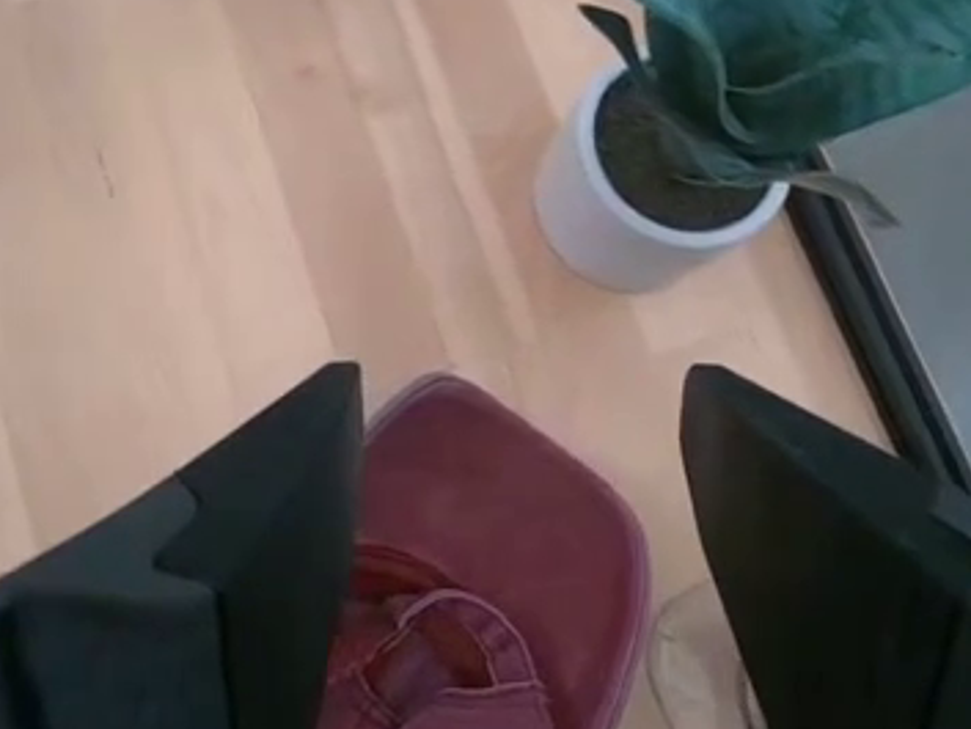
whats the distance to the small potted plant at (658, 193) from the gripper fingers
Give it in centimeters. Reply in plain English.
Answer: Straight-line range from the fingertips to the small potted plant at (658, 193): 27.7cm.
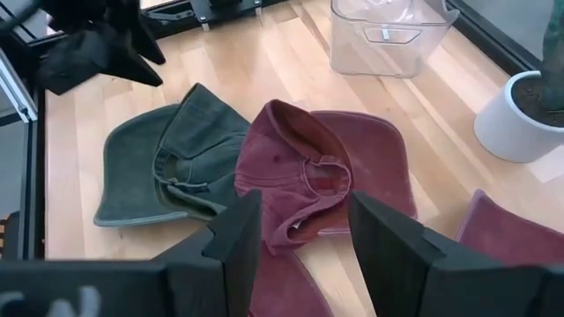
whats the distance to the red hat at (308, 177) from the gripper fingers
Give it in centimeters. Reply in plain English.
Answer: Straight-line range from the fingertips to the red hat at (308, 177): 26.7cm.
